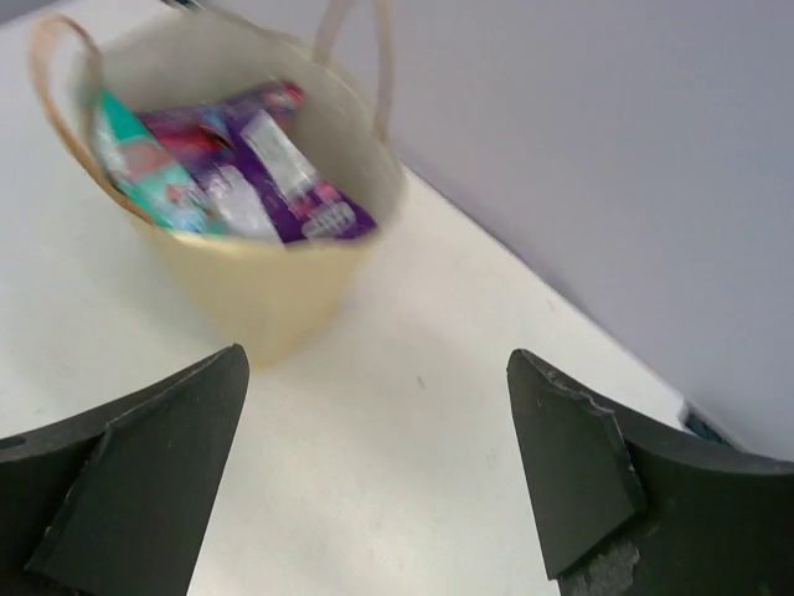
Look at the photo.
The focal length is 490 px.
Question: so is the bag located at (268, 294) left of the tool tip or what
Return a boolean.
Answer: True

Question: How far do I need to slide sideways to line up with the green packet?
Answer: Left: 6.5 in.

